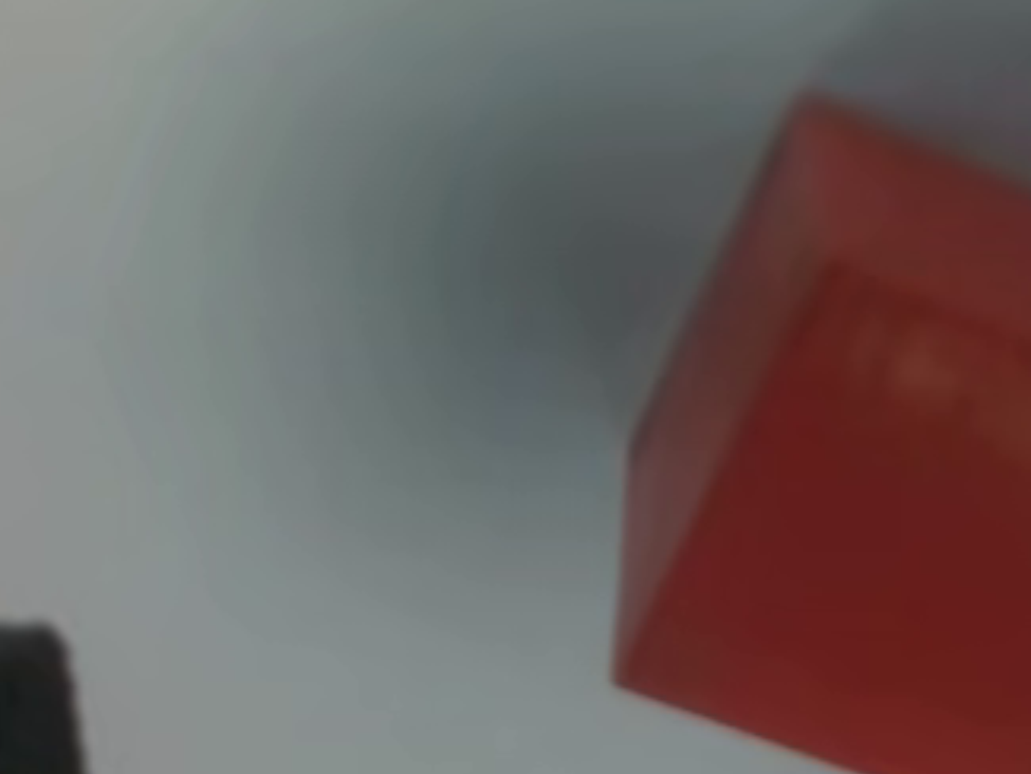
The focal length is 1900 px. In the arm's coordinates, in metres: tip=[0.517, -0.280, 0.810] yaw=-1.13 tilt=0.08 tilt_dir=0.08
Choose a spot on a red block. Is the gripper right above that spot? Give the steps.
Red block: at (953, 480)
Where the gripper would land: (744, 559)
Offset right in the image ≈ 0.015 m
Offset up in the image ≈ 0.006 m
Image right, in the arm's axes = (cos(yaw), sin(yaw)) = (cos(-1.13), sin(-1.13)) = (0.427, -0.904)
Image up, in the arm's axes = (-sin(yaw), cos(yaw)) = (0.904, 0.427)
Move = offset right × image right + offset up × image up = 0.015 × (0.427, -0.904) + 0.006 × (0.904, 0.427) = (0.012, -0.011) m
Target = tip + move = (0.517, -0.280) + (0.012, -0.011) = (0.529, -0.291) m
Distance to move = √(0.012² + (-0.011)²) = 0.016 m
Lined up (within 0.02 m)? 0.016 < 0.02, so yes
